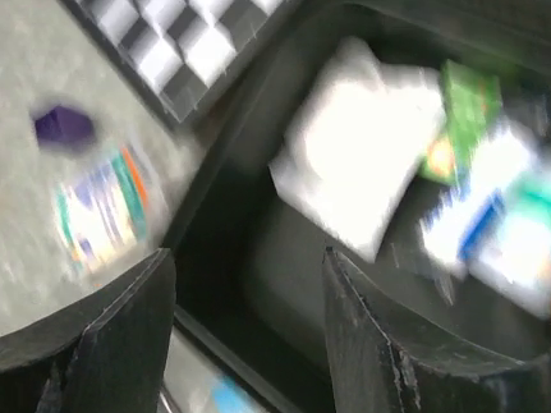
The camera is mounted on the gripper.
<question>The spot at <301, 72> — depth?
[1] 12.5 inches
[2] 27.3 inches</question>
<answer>1</answer>
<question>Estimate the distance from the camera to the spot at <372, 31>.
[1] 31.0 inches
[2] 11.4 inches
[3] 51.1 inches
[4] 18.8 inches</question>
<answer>2</answer>
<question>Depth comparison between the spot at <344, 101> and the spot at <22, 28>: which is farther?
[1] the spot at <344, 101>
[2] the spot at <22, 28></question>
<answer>2</answer>
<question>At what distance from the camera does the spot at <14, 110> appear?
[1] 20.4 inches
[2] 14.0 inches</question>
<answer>1</answer>
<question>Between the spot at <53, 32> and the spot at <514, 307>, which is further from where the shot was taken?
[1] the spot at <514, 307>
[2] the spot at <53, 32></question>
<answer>2</answer>
